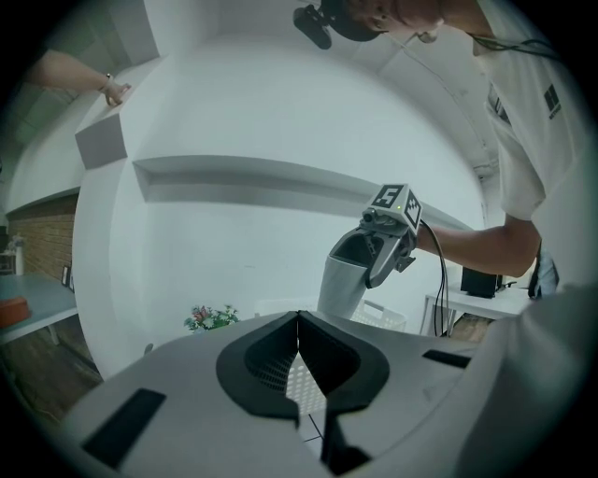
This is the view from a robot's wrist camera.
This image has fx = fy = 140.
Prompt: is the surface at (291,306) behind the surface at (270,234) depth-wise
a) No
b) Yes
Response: a

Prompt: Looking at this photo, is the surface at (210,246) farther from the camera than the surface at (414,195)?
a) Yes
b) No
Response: a

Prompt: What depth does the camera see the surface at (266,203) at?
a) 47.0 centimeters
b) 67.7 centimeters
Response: b

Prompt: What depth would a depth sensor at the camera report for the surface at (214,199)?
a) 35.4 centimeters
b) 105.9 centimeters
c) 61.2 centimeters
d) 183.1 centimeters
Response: c

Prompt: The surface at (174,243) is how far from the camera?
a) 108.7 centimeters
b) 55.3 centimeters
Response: b

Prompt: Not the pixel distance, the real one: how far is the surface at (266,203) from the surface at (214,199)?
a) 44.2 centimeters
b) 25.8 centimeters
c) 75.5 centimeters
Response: b

